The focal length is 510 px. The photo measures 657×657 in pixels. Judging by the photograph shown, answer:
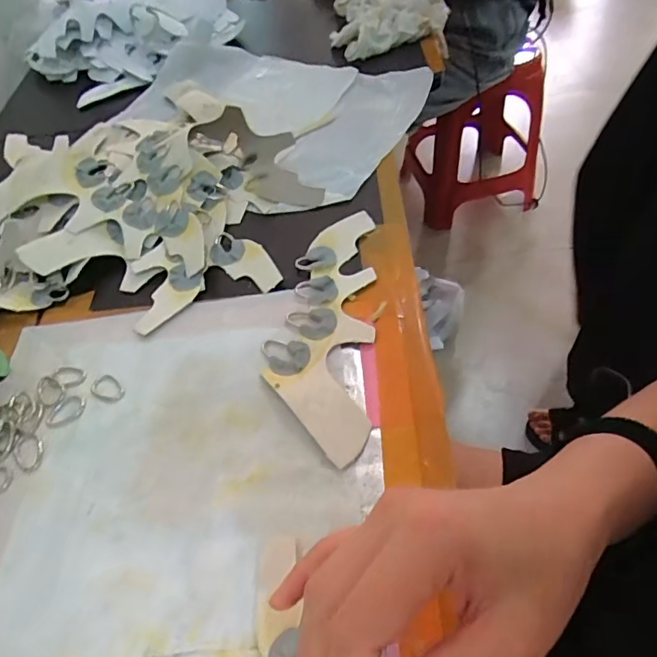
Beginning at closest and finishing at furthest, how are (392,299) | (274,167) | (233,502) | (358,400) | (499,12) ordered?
1. (233,502)
2. (358,400)
3. (392,299)
4. (274,167)
5. (499,12)

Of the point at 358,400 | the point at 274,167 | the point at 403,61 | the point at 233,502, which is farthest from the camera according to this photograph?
the point at 403,61

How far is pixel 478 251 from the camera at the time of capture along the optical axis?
1498mm

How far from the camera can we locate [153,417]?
370mm

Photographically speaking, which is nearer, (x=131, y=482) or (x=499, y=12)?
(x=131, y=482)

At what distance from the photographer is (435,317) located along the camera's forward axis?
4.138ft

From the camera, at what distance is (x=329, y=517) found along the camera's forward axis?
0.318m

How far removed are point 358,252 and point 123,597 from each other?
0.309m

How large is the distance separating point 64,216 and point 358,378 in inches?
13.07

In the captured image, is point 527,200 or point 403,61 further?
point 527,200

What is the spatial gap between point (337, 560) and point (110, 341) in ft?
0.962

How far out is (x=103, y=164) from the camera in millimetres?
513

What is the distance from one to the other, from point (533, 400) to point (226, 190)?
0.991m

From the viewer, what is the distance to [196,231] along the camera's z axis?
472 millimetres

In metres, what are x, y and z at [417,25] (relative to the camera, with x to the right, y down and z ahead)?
(0.124, -0.421, 0.710)

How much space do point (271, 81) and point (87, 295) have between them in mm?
424

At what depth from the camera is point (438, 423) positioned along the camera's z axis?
13.82 inches

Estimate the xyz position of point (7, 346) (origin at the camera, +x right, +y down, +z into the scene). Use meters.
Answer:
(-0.284, 0.016, 0.453)

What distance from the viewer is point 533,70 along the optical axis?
1473 millimetres

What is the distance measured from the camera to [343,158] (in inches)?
21.64

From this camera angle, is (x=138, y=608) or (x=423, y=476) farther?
(x=423, y=476)

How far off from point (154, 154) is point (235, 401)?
0.293 meters

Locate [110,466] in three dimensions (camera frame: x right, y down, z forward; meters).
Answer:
(-0.150, 0.095, 0.352)
